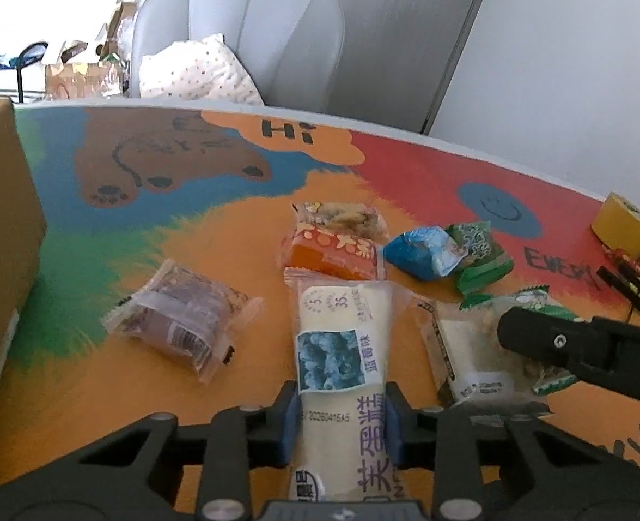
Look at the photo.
* **proximity winner the spot at (168,140) vs the spot at (479,265):** the spot at (479,265)
* **farthest of the spot at (144,358) and the spot at (33,97):** the spot at (33,97)
* **which nearer the spot at (190,409) vs the spot at (418,285):** the spot at (190,409)
* **the spot at (379,306) depth estimate:** 16.0 cm
* **the spot at (379,306)–the spot at (33,97) distance:** 192.6 cm
* **the spot at (190,409) distance from the spot at (418,285):** 15.8 cm
